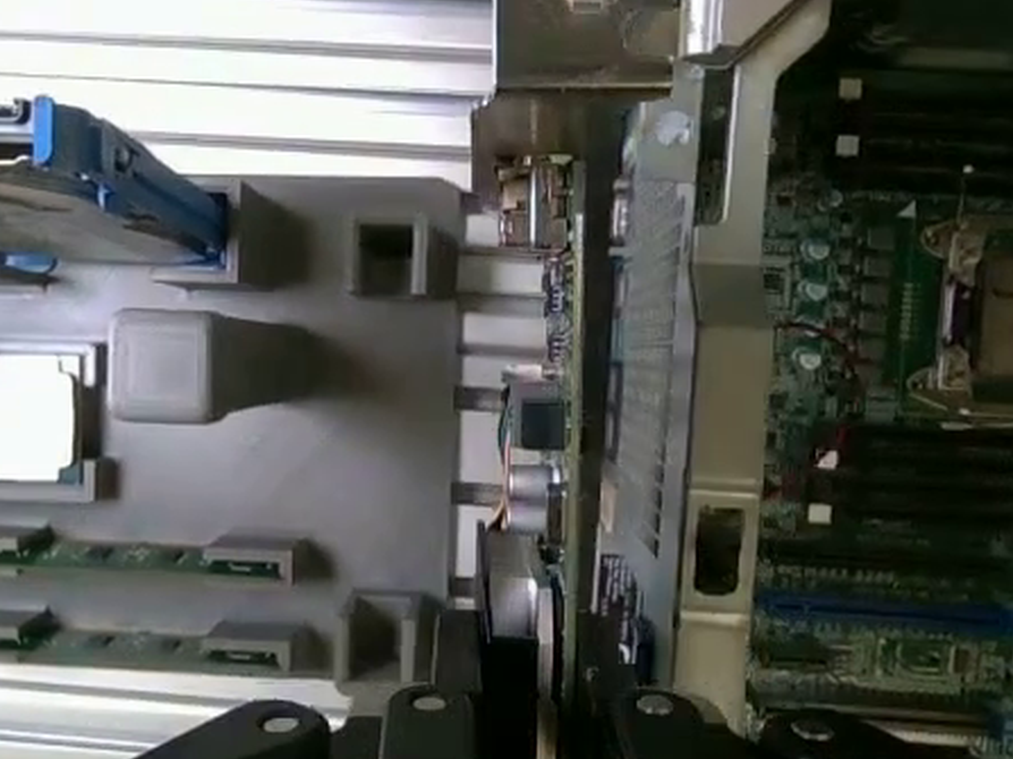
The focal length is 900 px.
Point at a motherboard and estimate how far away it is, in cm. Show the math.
Pixel: (971, 551)
Edge pixels: (964, 78), (964, 751)
Apparent span = 751 - 78 = 673 px
Physical span: about 25.9 cm
Depth = focal length * physical span / apparent span = 900 * 25.9 / 673 = 34.6 cm
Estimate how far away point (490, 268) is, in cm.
36.9
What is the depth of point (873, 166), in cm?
33.5
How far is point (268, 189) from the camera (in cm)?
36.6
